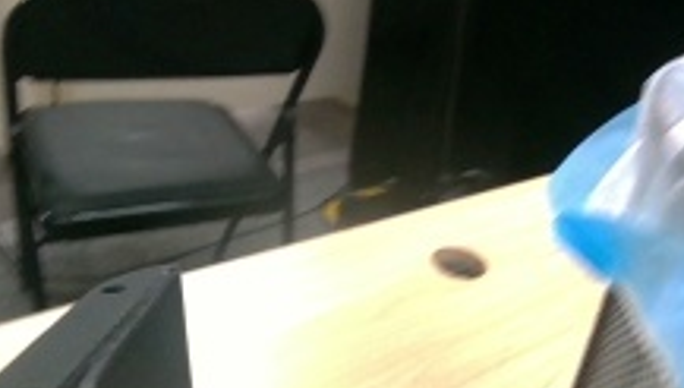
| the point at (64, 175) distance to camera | 107cm |
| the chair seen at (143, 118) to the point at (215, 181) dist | 25cm |
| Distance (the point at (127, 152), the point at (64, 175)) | 12cm |
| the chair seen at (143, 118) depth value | 128cm |
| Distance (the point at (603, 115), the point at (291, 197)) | 78cm |
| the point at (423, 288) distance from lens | 57cm |
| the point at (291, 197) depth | 122cm |
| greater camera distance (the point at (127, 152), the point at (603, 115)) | the point at (603, 115) |
